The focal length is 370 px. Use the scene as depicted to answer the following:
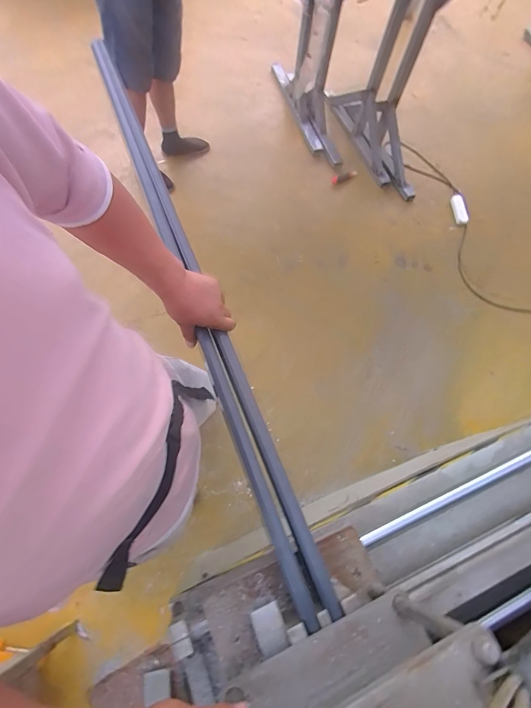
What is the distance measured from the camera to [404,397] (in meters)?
1.660

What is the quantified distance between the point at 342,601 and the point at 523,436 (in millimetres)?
552

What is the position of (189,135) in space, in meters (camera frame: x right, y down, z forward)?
(-0.420, -1.205, 2.016)

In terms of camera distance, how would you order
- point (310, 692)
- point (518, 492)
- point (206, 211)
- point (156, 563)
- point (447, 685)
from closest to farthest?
1. point (447, 685)
2. point (310, 692)
3. point (518, 492)
4. point (156, 563)
5. point (206, 211)

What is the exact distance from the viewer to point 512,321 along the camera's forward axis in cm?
170.0

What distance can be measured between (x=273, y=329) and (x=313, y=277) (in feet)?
1.211

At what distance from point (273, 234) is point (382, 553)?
5.551ft

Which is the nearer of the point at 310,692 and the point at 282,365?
the point at 310,692

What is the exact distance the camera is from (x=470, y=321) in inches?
68.29

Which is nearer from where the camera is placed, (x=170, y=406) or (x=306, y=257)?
(x=170, y=406)

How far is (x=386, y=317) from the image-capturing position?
6.095 ft

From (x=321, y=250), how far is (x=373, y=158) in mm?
664

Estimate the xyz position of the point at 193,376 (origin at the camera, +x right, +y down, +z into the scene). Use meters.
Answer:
(-0.143, 0.045, 0.730)

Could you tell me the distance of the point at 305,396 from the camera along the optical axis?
5.639 ft

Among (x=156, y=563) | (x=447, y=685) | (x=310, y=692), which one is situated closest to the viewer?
(x=447, y=685)

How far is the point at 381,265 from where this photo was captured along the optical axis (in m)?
1.931

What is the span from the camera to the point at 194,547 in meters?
1.289

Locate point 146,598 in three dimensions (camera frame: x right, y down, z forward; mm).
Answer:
(-385, 793, 1188)

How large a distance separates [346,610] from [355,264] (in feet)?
5.657

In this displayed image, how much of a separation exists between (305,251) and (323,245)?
104 mm

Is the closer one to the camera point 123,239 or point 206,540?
point 123,239

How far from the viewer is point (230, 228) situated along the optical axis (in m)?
1.981

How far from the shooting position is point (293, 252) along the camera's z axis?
6.544ft
